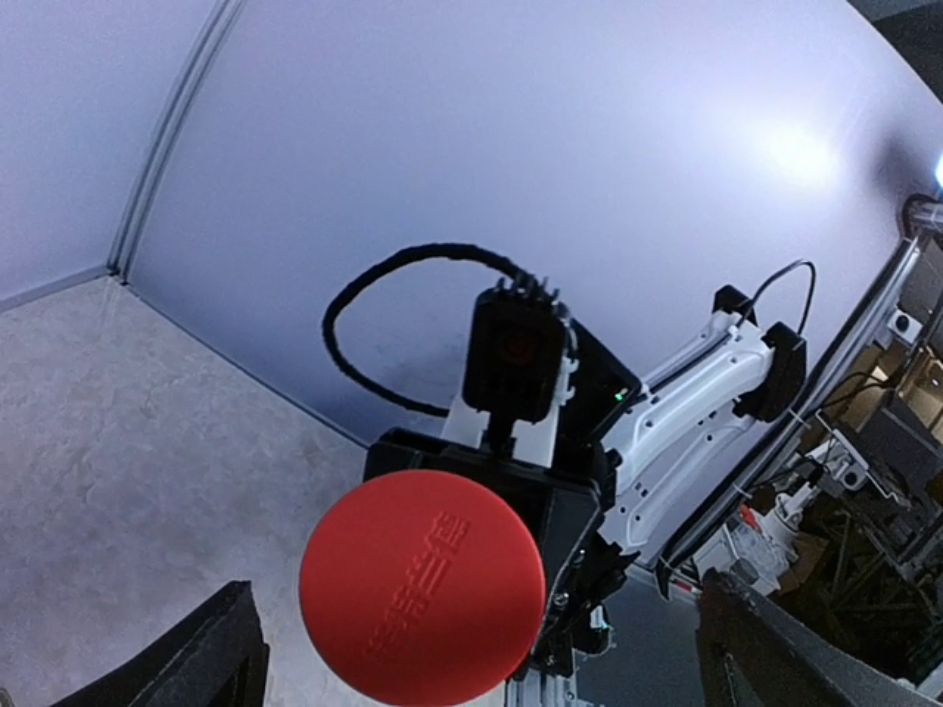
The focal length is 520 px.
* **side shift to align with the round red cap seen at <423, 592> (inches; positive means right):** -0.4
